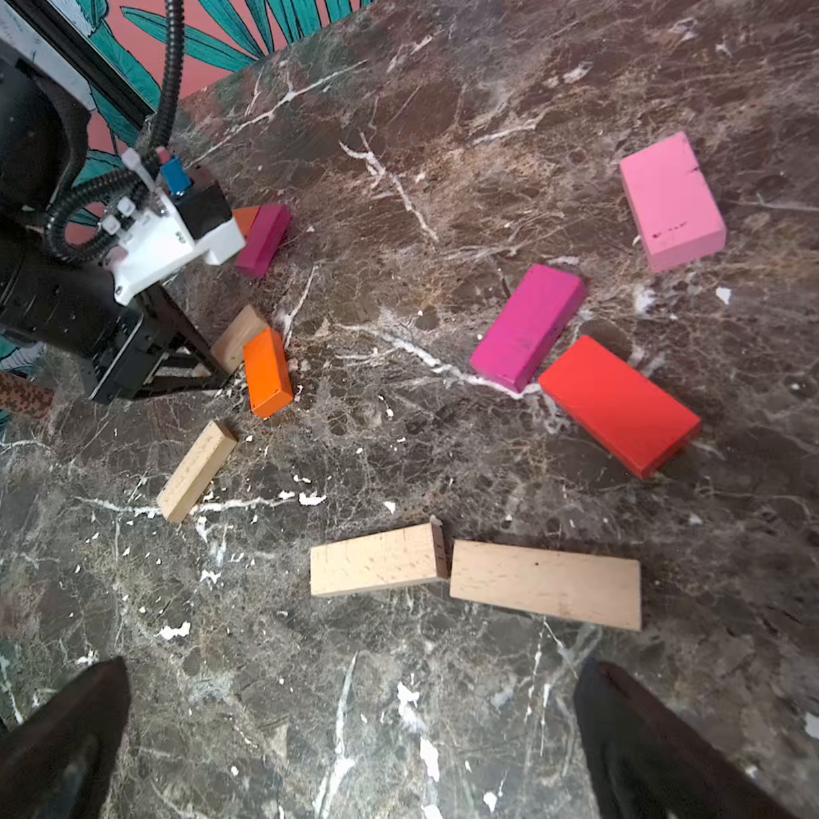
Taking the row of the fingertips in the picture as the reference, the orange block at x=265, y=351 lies above it.
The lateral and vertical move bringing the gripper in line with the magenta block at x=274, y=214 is 68 mm left and 59 mm up.
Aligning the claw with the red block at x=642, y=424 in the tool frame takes 123 mm right and 1 mm up.
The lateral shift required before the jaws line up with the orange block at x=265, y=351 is 65 mm left.
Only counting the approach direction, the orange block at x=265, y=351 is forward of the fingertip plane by 269 mm.
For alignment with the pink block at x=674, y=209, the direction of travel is right.
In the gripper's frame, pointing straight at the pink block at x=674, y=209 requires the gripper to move up.
